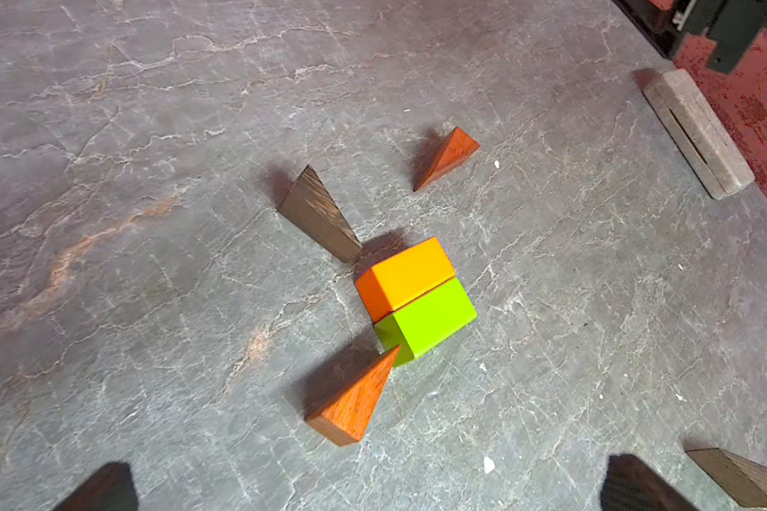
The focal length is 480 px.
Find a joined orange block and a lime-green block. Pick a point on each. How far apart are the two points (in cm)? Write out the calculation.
Joined orange block: pixel (420, 268), depth ≈ 32.5 cm
Lime-green block: pixel (439, 312), depth ≈ 31.7 cm
Gap across the image ≈ 2.9 cm
Depth gap = 32.5 - 31.7 = 0.8 cm
Total distance = √(gap across the image² + depth gap²) = √(2.9² + 0.8²) = 3.0 cm
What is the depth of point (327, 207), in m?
0.314
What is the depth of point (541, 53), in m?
0.569
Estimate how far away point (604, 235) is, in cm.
47.4
